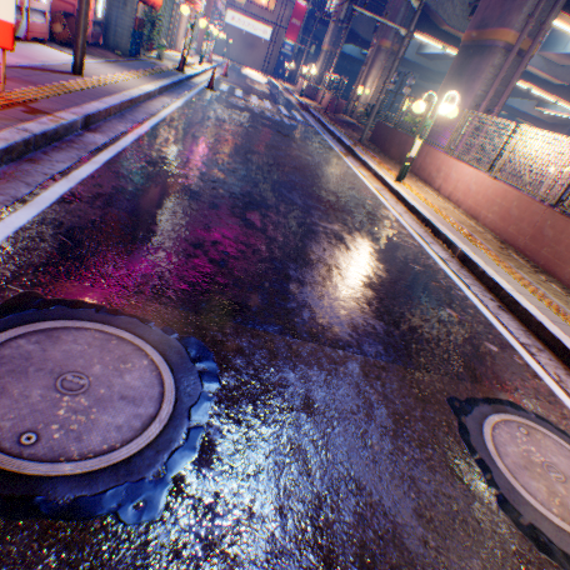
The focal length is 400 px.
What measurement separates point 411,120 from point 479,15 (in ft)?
15.6

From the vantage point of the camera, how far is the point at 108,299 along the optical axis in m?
2.72

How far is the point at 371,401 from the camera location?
2.81 m

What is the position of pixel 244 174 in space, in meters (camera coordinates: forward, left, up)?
(6.86, 0.70, 1.88)

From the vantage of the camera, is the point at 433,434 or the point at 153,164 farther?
the point at 153,164

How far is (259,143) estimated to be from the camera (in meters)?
9.91

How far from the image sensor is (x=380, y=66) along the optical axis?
26679 mm

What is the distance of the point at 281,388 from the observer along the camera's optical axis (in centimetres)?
259

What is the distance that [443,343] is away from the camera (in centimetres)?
402

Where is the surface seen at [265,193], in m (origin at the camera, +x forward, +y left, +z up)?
(6.34, 0.31, 1.44)

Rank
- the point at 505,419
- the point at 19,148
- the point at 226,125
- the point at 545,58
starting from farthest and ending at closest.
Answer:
the point at 545,58
the point at 226,125
the point at 19,148
the point at 505,419

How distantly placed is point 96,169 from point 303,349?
3.38 m

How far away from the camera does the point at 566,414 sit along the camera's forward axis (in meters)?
3.68

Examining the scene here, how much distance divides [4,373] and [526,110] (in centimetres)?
6060

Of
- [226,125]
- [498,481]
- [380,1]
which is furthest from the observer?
[380,1]

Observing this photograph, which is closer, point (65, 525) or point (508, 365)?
point (65, 525)

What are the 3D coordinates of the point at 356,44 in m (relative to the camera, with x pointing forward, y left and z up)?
(45.86, -8.07, 27.05)

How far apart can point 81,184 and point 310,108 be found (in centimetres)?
2433

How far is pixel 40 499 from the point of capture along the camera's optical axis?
5.03ft

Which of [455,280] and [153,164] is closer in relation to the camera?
[153,164]

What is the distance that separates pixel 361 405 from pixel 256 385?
29.9 inches

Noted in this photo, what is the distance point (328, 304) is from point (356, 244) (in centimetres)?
216

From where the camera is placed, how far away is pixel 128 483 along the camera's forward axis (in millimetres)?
1709
